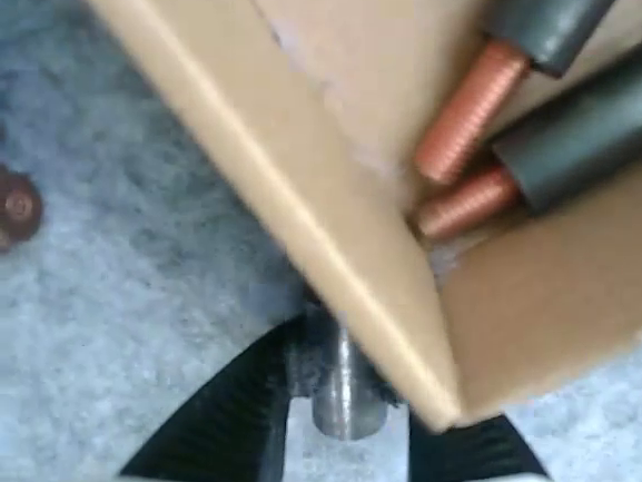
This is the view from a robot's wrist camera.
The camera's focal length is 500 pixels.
the copper bolt at pixel (451, 141) real-world length = 1.0 inches.
estimated depth of the copper bolt at pixel (451, 141) = 3.3 inches.
